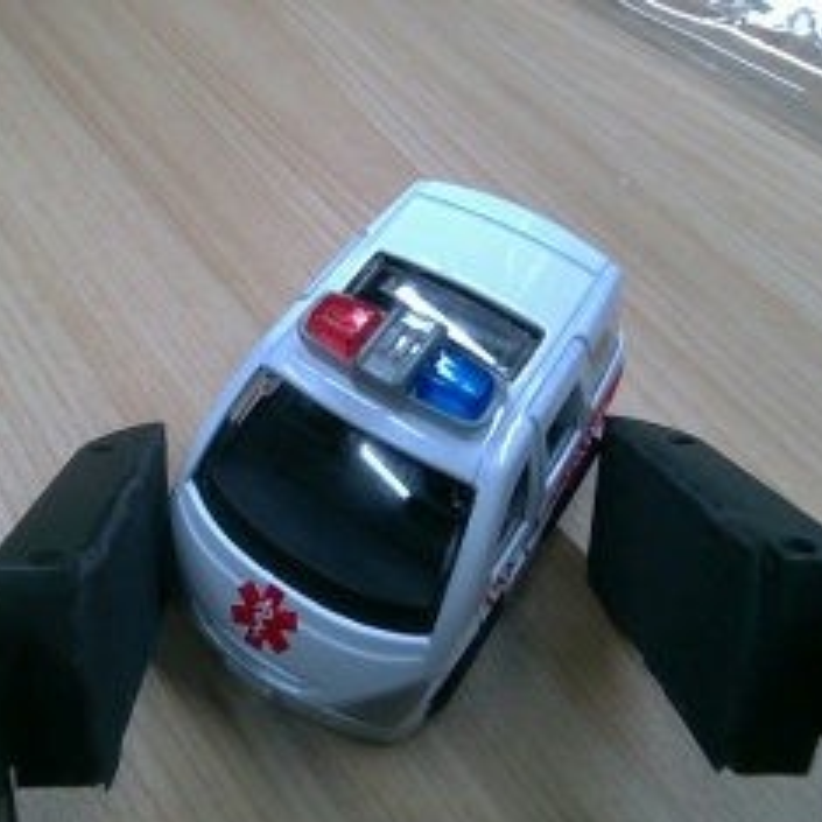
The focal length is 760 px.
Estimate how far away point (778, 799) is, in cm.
8.7
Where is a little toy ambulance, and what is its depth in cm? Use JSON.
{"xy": [414, 456], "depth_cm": 7.3}
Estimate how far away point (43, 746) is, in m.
0.066
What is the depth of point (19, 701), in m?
0.065
